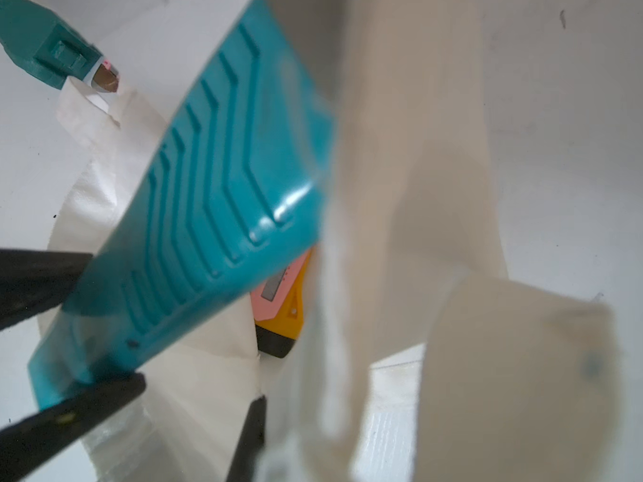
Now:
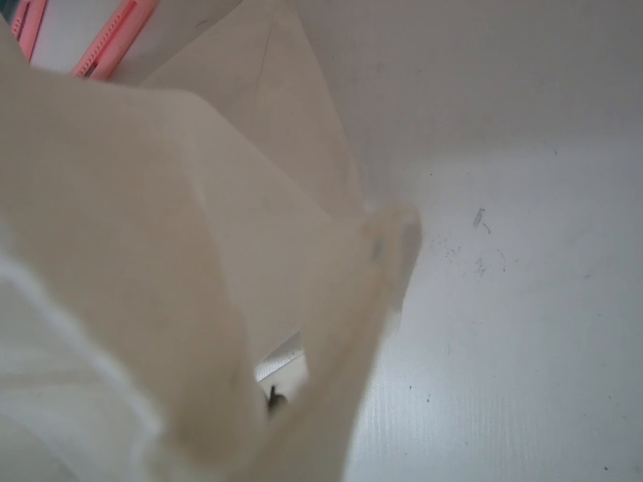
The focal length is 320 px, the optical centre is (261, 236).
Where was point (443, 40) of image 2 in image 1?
[605, 117]
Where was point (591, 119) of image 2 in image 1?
out of view
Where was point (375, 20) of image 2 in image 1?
[539, 78]
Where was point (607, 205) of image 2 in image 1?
out of view
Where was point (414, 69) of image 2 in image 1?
[568, 137]
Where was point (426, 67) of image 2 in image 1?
[581, 138]
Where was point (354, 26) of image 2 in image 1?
[516, 78]
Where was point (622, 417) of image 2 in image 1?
out of view
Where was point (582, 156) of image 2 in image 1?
out of view
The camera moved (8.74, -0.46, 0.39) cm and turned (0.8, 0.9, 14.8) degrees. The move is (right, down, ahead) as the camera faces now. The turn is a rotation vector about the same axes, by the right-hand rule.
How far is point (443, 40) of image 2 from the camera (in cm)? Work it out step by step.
In image 1: (605, 117)
Lens distortion: small, but non-square pixels can throw off triangulation
Estimated depth ≈ 23.9 cm
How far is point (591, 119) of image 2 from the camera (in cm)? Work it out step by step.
In image 1: out of view, so can't triangulate
Estimated depth ≈ 22.0 cm
